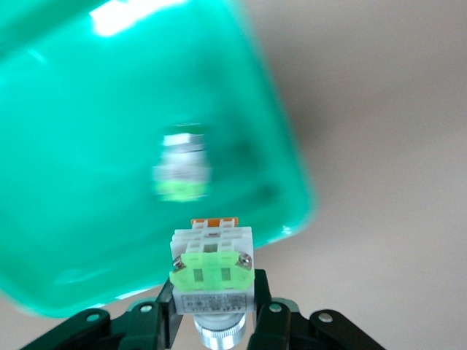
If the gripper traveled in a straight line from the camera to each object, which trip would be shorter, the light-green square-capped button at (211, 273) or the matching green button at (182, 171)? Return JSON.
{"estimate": "the light-green square-capped button"}
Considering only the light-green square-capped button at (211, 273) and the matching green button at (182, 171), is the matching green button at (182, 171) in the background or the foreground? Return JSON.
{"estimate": "the background"}
